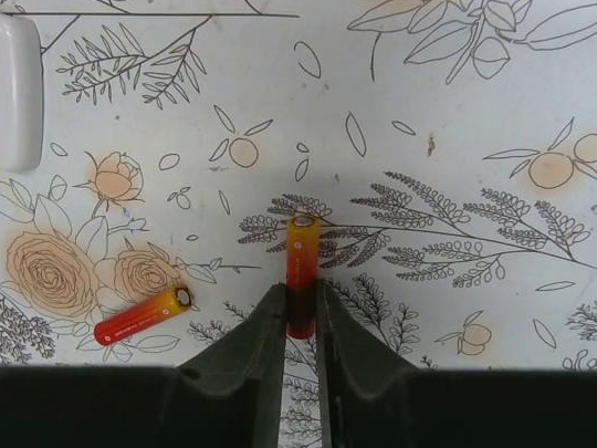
Operator: Give the 3D distance separating the point at <207, 39> and the red-orange battery near <302, 259>. Answer in millimeters.
Robot: Around 70 millimetres, point to point.
Operator: What is the distance between the point at <157, 185> and the point at <185, 394>, measured point to point? Answer in millimeters.
Robot: Close to 116 millimetres.
Operator: Let me know the depth of the red-orange battery near <302, 259>. Answer in millimeters.
Robot: It's roughly 137 millimetres from the lens.
Operator: What's the distance from my viewpoint to the point at <185, 394>? Answer in millimeters.
Robot: 39 millimetres from the camera.
Operator: Estimate, in the real 3D scene, the distance from the point at <451, 362> to the point at <334, 114>. Answer in millimeters.
Robot: That's roughly 97 millimetres.
Operator: What's the depth to the point at <137, 430>? Answer in millimeters.
Robot: The point at <137, 430> sits about 31 millimetres away.
Operator: The point at <334, 114> is how far from the camera? Answer in millimeters.
Robot: Close to 126 millimetres.
Operator: How far is the point at <20, 308> from me, looking through this camera? Answer in millimeters.
Robot: It's 182 millimetres away.
